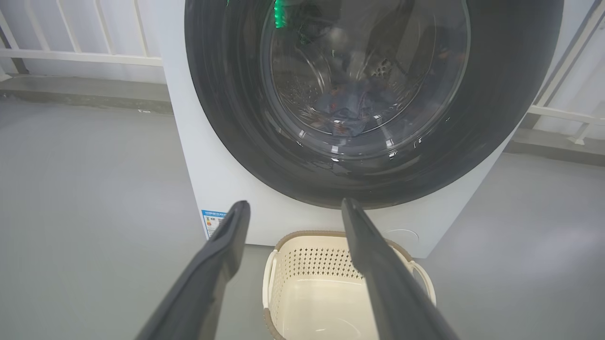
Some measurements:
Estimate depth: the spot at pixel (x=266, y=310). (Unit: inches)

about 13.4 inches

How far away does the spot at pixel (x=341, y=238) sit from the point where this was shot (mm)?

about 488 millimetres

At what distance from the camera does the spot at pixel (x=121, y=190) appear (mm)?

about 691 millimetres

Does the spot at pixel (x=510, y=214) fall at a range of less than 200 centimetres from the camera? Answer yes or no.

yes

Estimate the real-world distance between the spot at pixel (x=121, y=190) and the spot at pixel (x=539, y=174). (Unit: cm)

about 170.2 centimetres

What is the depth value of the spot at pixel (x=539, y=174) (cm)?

about 104.3 centimetres

